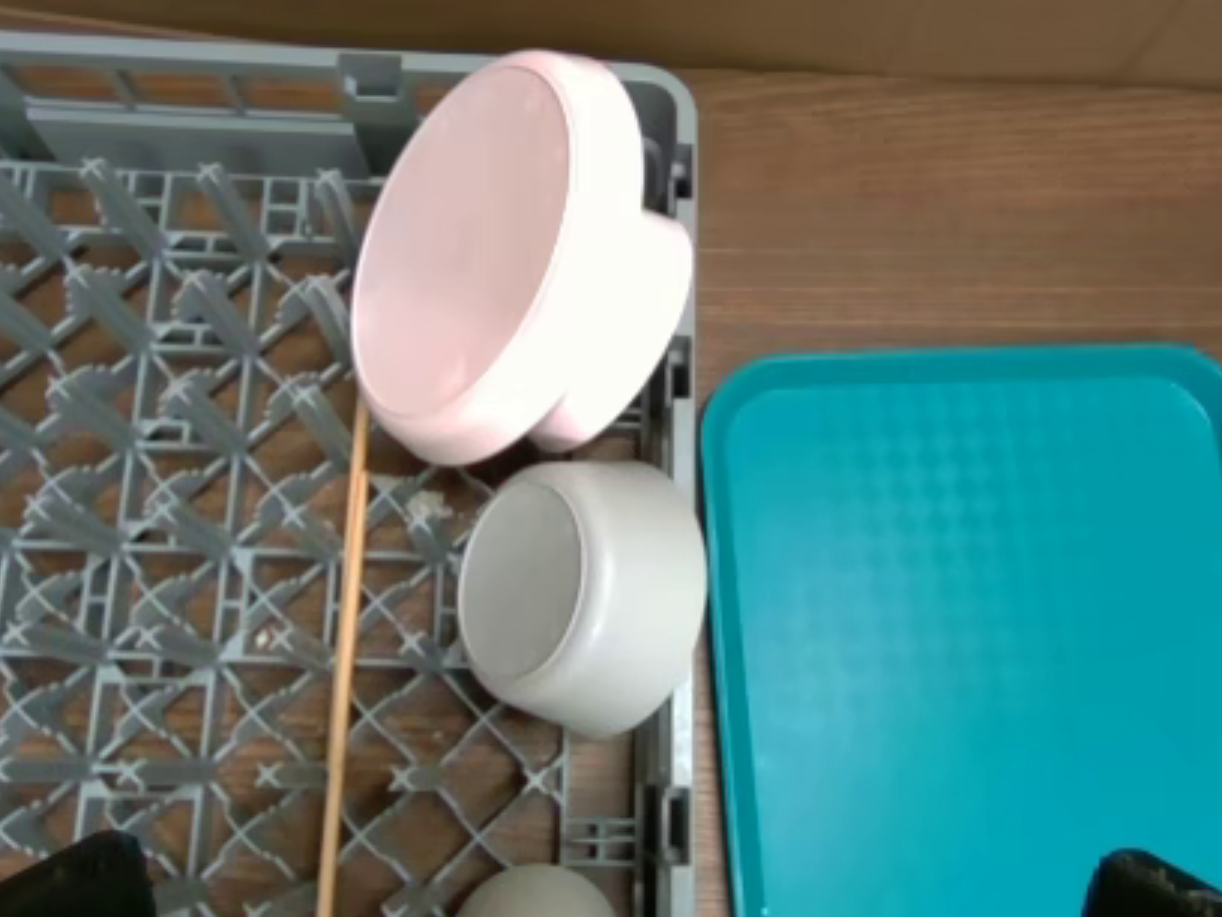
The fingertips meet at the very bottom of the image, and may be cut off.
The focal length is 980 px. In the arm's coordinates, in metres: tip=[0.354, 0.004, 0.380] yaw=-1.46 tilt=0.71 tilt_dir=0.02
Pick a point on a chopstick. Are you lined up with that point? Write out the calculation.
Chopstick: at (357, 462)
Spot straight below the gripper: (558, 809)
Error right in the image ≈ -0.103 m
Error up in the image ≈ 0.162 m
Image right, in the arm's axes = (cos(yaw), sin(yaw)) = (cos(-1.46), sin(-1.46)) = (0.111, -0.994)
Image up, in the arm's axes = (-sin(yaw), cos(yaw)) = (0.994, 0.111)
Move = error right × image right + error up × image up = -0.103 × (0.111, -0.994) + 0.162 × (0.994, 0.111) = (0.150, 0.120) m
Goal = tip + move = (0.354, 0.004) + (0.150, 0.120) = (0.504, 0.124) m
Distance to move = √(0.150² + 0.120²) = 0.192 m
Lined up (within 0.02 m)? 0.192 ≥ 0.02, so no
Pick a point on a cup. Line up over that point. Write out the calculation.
Cup: at (582, 567)
Spot straight below the gripper: (558, 809)
Error right in the image ≈ 0.005 m
Error up in the image ≈ 0.090 m
Image right, in the arm's axes = (cos(yaw), sin(yaw)) = (cos(-1.46), sin(-1.46)) = (0.111, -0.994)
Image up, in the arm's axes = (-sin(yaw), cos(yaw)) = (0.994, 0.111)
Move = error right × image right + error up × image up = 0.005 × (0.111, -0.994) + 0.090 × (0.994, 0.111) = (0.090, 0.005) m
Goal = tip + move = (0.354, 0.004) + (0.090, 0.005) = (0.444, 0.009) m
Distance to move = √(0.090² + 0.005²) = 0.090 m
Lined up before the move (within 0.02 m)? 0.090 ≥ 0.02, so no
